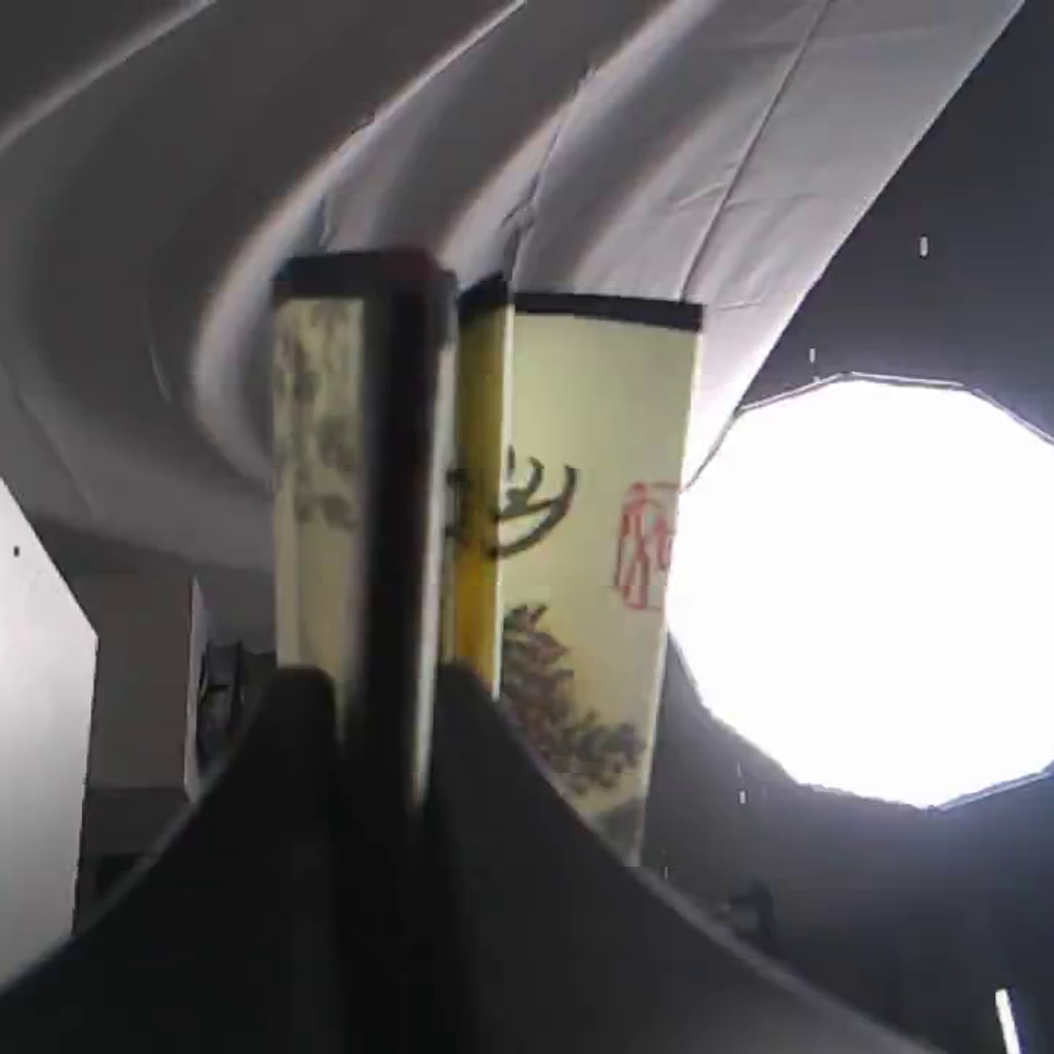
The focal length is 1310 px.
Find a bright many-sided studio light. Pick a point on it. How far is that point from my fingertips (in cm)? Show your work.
Where the fingertips would meet: pixel (367, 769), depth: about 12.2 cm
Bright many-sided studio light: pixel (899, 576), depth: about 286.4 cm
Ahead = object depth - fingertip depth = 286.4 - 12.2 = 274.2 cm
Right of the fingertips: about 118.9 cm
Down from the fingertips: about 24.4 cm
Straight-line distance = sqrt(ahead^2 + right^2 + down^2) = sqrt(274.2^2 + 118.9^2 + 24.4^2) = 299.9 cm
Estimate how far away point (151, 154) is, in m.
1.534
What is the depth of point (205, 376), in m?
2.003
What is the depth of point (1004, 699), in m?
2.843
